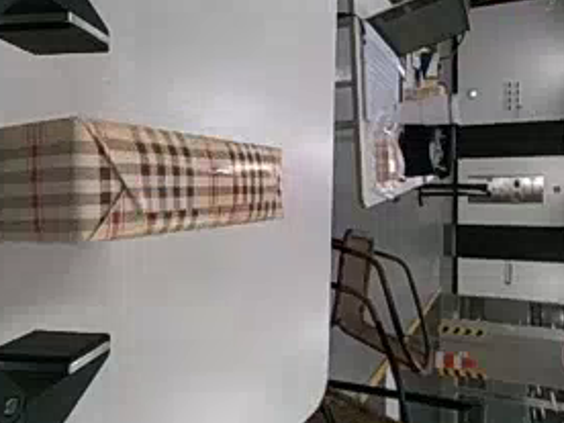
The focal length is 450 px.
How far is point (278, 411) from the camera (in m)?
0.423
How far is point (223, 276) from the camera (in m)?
0.342
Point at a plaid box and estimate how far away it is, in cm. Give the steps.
Position in the image: (72, 178)
Edges: (111, 123), (111, 238)
Size in the image = 238 - 123 = 115 px
True size ≈ 2.8 cm
Depth = focal length * true size / size in the image = 450 * 2.8 / 115 = 11.0 cm
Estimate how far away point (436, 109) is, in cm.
141.4
